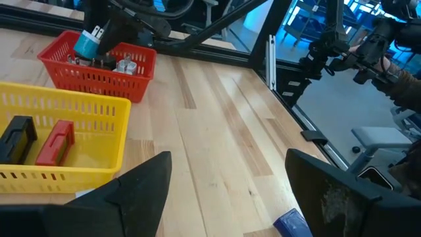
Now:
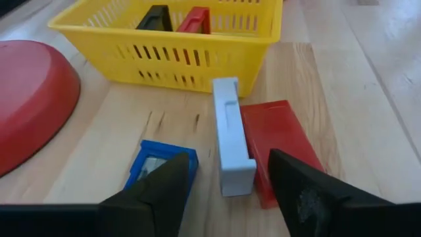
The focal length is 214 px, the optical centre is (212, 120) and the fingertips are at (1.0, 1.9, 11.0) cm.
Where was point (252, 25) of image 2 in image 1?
[110, 128]
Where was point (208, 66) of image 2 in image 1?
[72, 180]
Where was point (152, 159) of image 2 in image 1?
out of view
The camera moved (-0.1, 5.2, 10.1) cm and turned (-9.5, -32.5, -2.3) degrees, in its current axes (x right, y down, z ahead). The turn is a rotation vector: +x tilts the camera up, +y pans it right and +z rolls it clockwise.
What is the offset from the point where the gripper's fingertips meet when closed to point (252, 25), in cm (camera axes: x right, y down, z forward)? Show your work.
Same point in image 1: (110, 128)
Lens distortion: small
Without the rotation = (110, 128) rotated by (9.5, 32.5, 2.3) degrees = (239, 91)
Disparity in y = 91 - 25 = 66 px
Pixels from centre = 91 - 120 = -29 px
Depth = (focal length * move down - pixels from centre * move ahead) / disparity = (214 * 5.2 - (-29) * 10.1) / 66 = (1112.8 - (-292.9)) / 66 = 1405.7 / 66 = 21.3 cm
Right of the camera = (x - centre x) * depth / focal length = (252 - 212) * 21.3 / 214 = 4.0 cm
Down from the camera = (y - centre y) * depth / focal length = (25 - 120) * 21.3 / 214 = -9.5 cm
Offset = (right, down, depth) - fingertips = (4.0, -9.5, 21.3) - (1.0, 1.9, 11.0) = (3.0, -11.4, 10.3) cm
Between the fingers? no
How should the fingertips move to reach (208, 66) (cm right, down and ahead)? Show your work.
Same point in image 1: (72, 180)
Lens distortion: small
Without the rotation = (72, 180) rotated by (9.5, 32.5, 2.3) degrees = (210, 133)
Disparity in y = 133 - 66 = 67 px
Pixels from centre = 133 - 120 = 13 px
Depth = (focal length * move down - pixels from centre * move ahead) / disparity = (214 * 5.2 - 13 * 10.1) / 67 = (1112.8 - 131.3) / 67 = 981.5 / 67 = 14.6 cm
Right of the camera = (x - centre x) * depth / focal length = (208 - 212) * 14.6 / 214 = -0.3 cm
Down from the camera = (y - centre y) * depth / focal length = (66 - 120) * 14.6 / 214 = -3.7 cm
Offset = (right, down, depth) - fingertips = (-0.3, -3.7, 14.6) - (1.0, 1.9, 11.0) = (-1.3, -5.6, 3.6) cm
Between the fingers? no
